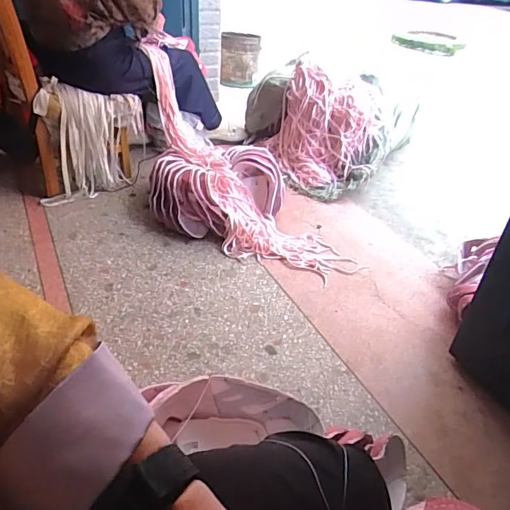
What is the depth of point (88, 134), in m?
1.48
